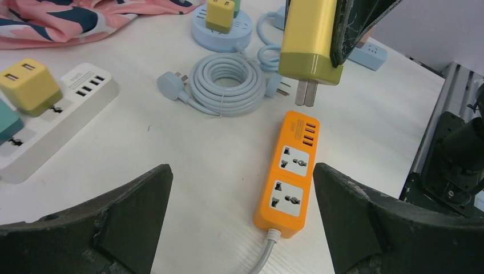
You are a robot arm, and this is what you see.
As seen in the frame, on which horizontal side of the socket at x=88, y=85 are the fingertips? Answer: right
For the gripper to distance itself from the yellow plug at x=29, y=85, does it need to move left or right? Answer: right
